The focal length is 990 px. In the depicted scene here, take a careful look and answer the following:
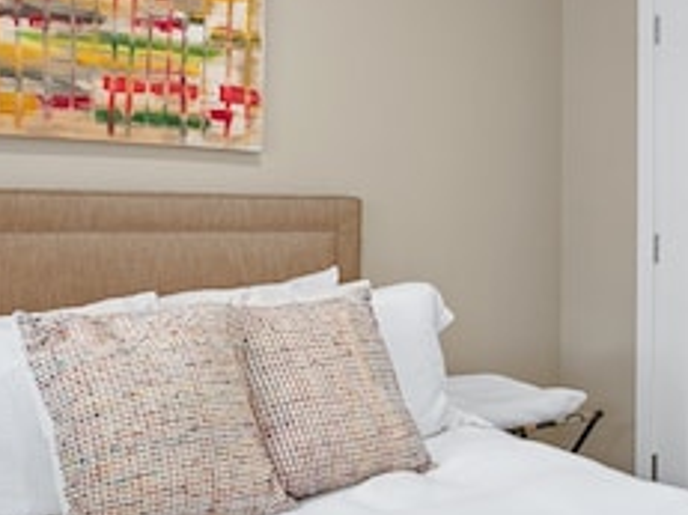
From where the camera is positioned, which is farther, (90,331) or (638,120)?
(638,120)

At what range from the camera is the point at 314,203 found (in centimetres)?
303

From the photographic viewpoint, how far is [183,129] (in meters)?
2.77

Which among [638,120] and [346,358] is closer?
[346,358]

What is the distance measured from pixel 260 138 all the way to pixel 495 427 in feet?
3.55

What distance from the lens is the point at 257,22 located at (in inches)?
114

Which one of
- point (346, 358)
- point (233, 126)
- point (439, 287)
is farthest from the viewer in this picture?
point (439, 287)

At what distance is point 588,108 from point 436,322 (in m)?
1.43

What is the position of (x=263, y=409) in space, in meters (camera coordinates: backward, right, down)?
(-2.10, -0.17, 0.32)

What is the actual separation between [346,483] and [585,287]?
190 cm

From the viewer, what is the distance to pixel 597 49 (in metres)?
3.68

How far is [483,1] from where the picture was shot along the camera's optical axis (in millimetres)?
3537

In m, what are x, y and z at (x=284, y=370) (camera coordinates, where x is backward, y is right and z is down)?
(-2.16, -0.13, 0.24)

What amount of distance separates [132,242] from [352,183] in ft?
2.81

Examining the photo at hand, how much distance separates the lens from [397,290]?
8.84 ft

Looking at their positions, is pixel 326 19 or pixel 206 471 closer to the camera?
pixel 206 471

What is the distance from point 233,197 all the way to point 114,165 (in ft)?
1.19

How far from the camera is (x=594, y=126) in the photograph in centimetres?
370

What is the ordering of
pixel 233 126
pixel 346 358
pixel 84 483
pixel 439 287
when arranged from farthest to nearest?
pixel 439 287, pixel 233 126, pixel 346 358, pixel 84 483

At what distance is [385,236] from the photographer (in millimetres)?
3295

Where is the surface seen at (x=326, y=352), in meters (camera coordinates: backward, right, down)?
(-2.23, -0.04, 0.21)

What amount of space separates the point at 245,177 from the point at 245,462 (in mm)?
1193

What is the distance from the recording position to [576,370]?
3.78 metres
